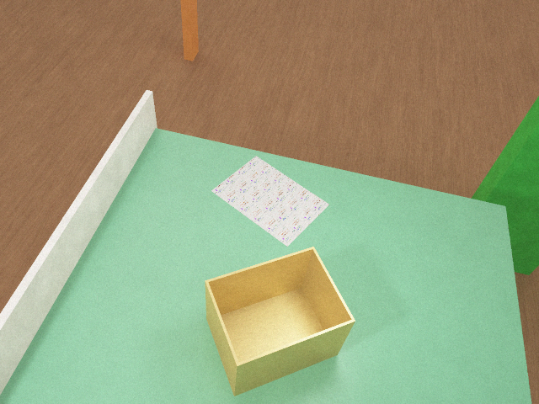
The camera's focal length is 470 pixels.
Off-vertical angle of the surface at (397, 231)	90 degrees
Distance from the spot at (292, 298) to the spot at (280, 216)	10.6 inches
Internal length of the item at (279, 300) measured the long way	10.0 inches
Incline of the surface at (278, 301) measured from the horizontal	1 degree
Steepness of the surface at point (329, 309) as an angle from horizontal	90 degrees
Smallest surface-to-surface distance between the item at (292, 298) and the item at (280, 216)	5.1 inches
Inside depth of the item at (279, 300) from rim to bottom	7.2 inches
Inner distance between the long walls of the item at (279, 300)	7.4 inches
